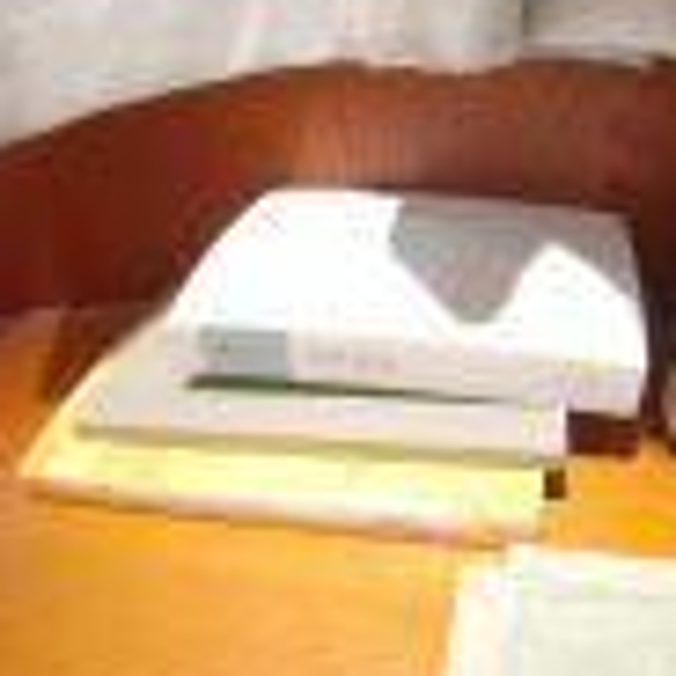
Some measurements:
How far from the camera would you say point <415, 635> is? In mm, please.
Answer: Its depth is about 215 mm.
Which is nearer in depth, point <451, 429> or point <47, 407>?
Answer: Point <451, 429> is the nearer one.
At what distance from the camera does point <451, 598> appear? In mm, please.
Answer: About 227 mm from the camera.
camera to point <400, 429> distance pls
In mm, please.
Answer: Somewhere near 275 mm.
From point <510, 444>, how far is point <451, 429>? In mm, please.
Answer: Straight line: 26 mm.
Estimate the distance between the camera and point <547, 319>. In mm, please.
Answer: Point <547, 319> sits about 273 mm away.
What distance is point <510, 444> from the camera at? In mm, please.
Answer: Roughly 257 mm.
